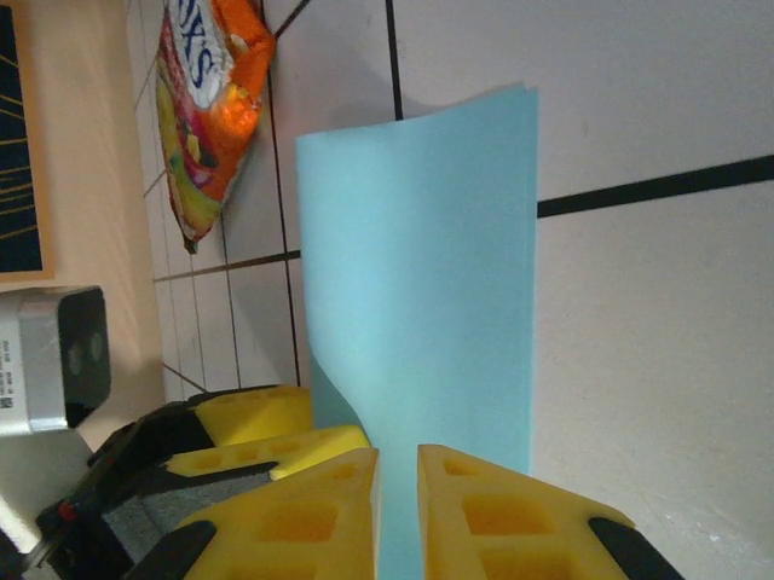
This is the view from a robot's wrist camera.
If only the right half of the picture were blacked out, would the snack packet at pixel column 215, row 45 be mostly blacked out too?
no
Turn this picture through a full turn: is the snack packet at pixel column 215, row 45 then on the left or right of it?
left
